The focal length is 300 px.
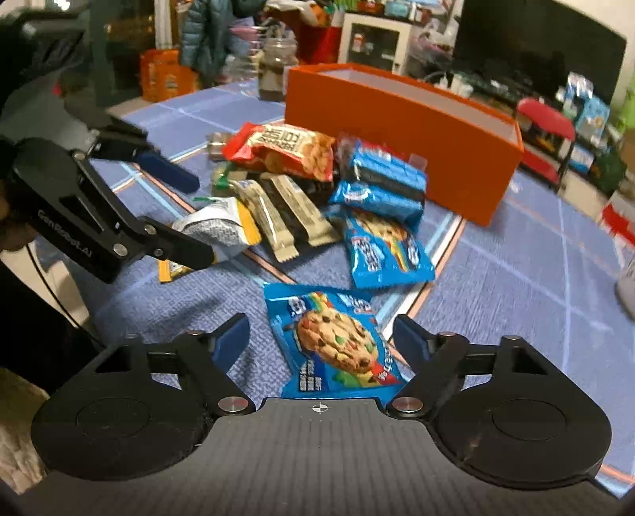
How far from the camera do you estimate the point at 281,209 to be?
0.23 metres

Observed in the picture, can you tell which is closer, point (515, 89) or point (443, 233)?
point (443, 233)

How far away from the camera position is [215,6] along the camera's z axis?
1.01 metres

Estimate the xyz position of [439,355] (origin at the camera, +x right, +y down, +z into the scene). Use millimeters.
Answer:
(33, 31, 77)

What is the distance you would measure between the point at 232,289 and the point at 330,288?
0.07 metres

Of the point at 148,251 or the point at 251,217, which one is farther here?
the point at 251,217

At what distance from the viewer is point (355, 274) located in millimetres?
204

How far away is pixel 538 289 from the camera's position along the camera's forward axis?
23.9 cm

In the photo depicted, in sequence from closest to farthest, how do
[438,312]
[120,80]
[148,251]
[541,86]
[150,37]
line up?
1. [148,251]
2. [438,312]
3. [541,86]
4. [150,37]
5. [120,80]

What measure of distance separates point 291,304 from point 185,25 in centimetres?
166.9

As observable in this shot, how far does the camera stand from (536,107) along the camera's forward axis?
0.92m

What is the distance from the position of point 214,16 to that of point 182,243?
1.53 metres

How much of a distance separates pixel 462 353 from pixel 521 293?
0.695 feet

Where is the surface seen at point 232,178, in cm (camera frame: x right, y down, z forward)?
(-8.3, -6.5, 25.5)

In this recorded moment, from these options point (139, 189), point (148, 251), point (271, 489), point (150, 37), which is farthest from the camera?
point (150, 37)

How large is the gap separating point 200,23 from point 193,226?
154.5 cm

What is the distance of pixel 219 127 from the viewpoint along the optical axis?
1.342 feet

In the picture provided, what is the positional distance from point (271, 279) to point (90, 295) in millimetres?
148

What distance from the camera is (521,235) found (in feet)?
0.99

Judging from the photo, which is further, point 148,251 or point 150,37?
point 150,37

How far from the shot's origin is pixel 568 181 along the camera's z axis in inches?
41.41

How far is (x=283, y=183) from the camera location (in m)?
0.26

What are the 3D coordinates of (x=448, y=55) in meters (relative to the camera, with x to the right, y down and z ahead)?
(0.739, -1.158, 1.379)
